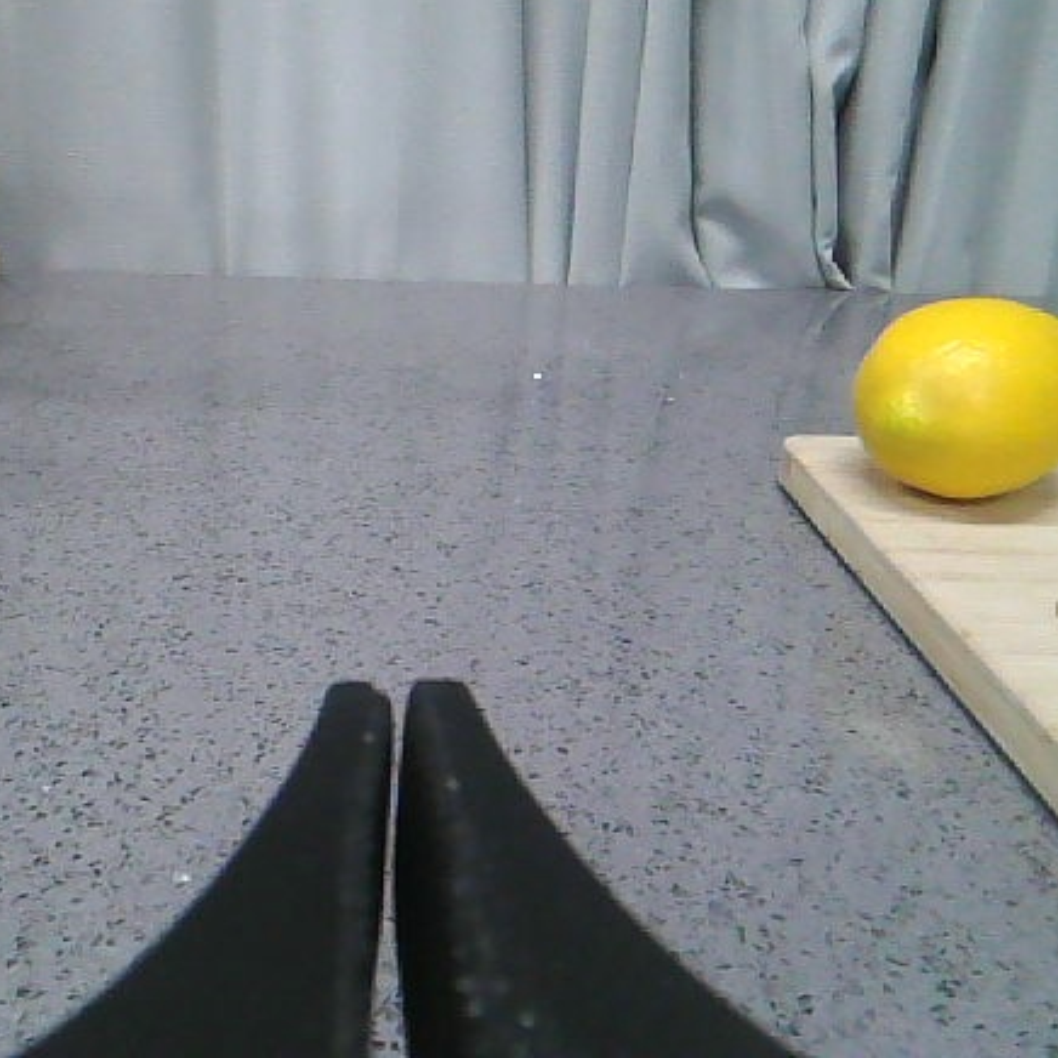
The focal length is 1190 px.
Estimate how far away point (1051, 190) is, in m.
0.77
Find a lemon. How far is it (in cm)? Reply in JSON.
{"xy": [974, 394], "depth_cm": 36.2}
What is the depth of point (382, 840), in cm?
8.4
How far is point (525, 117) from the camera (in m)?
0.74
